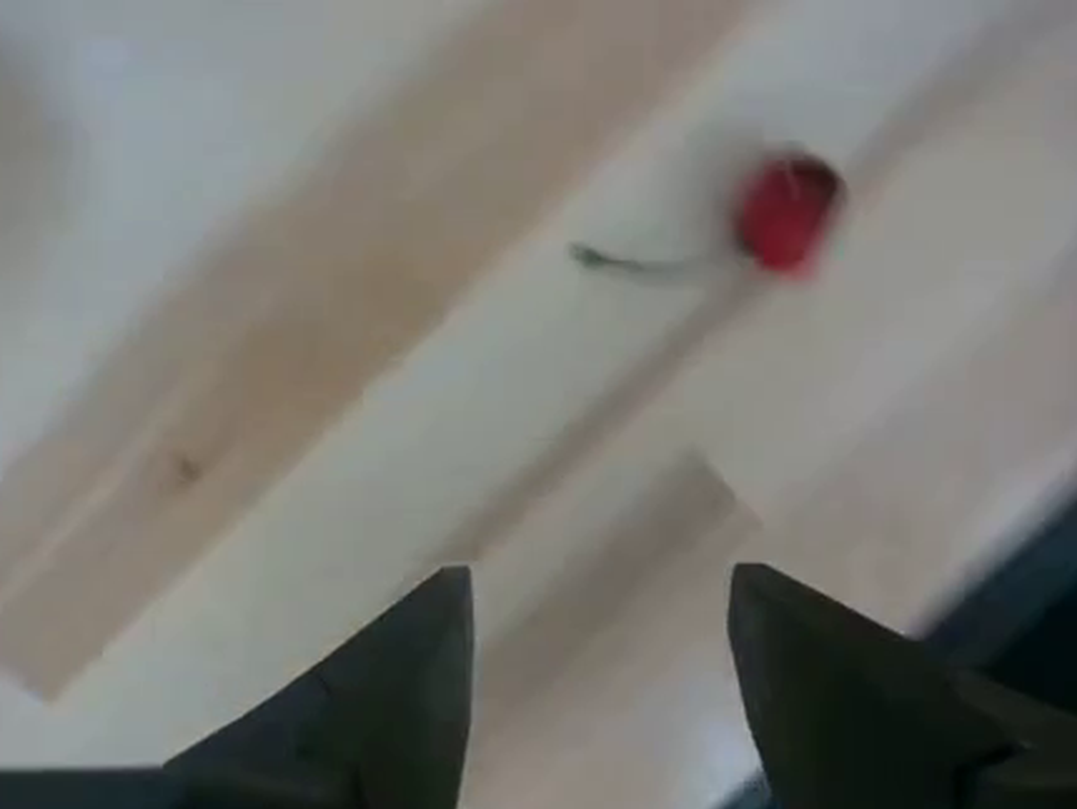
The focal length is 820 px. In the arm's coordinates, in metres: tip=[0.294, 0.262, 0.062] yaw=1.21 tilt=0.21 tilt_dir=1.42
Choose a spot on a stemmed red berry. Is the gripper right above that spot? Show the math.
Stemmed red berry: at (787, 214)
Spot straight below the gripper: (507, 442)
Offset right in the picture ≈ 0.053 m
Offset up in the picture ≈ 0.048 m
Picture right, in the arm's axes = (cos(yaw), sin(yaw)) = (cos(1.21), sin(1.21)) = (0.353, 0.936)
Picture up, in the arm's axes = (-sin(yaw), cos(yaw)) = (-0.936, 0.353)
Move = offset right × picture right + offset up × picture up = 0.053 × (0.353, 0.936) + 0.048 × (-0.936, 0.353) = (-0.026, 0.067) m
New position = tip + move = (0.294, 0.262) + (-0.026, 0.067) = (0.268, 0.329) m
Distance to move = √((-0.026)² + 0.067²) = 0.072 m
Lined up (within 0.02 m)? 0.072 ≥ 0.02, so no
